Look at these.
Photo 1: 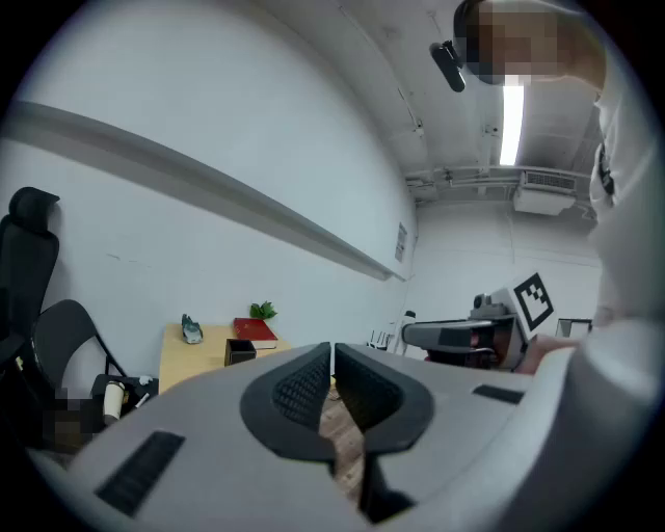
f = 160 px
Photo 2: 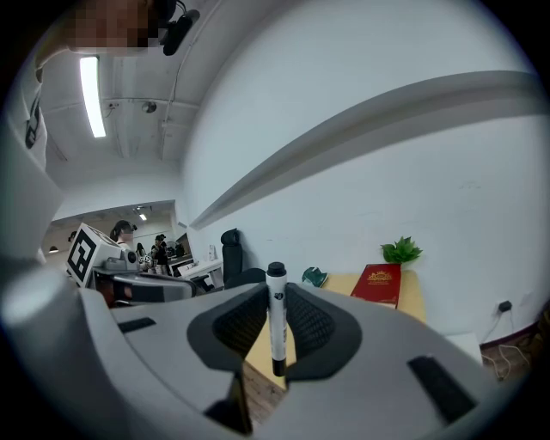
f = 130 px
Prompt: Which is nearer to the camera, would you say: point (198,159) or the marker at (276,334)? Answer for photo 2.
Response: the marker at (276,334)

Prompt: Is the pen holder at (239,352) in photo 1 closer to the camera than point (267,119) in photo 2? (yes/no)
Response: yes

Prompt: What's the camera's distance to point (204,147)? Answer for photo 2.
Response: ~1.36 meters

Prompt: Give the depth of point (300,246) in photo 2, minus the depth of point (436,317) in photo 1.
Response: -1.41 meters

